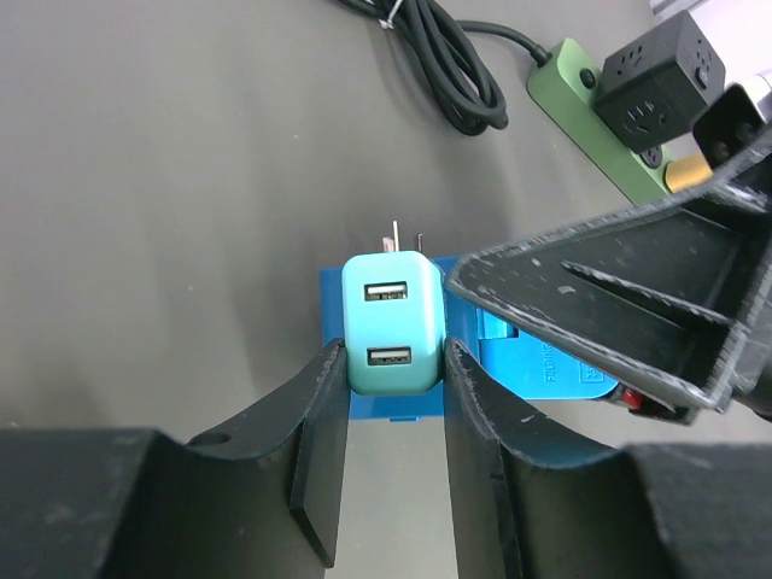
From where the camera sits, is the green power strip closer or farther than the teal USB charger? farther
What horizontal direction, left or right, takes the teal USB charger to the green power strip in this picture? right
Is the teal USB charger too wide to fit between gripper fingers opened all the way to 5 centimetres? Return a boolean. False
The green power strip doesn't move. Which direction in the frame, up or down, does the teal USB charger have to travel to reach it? up
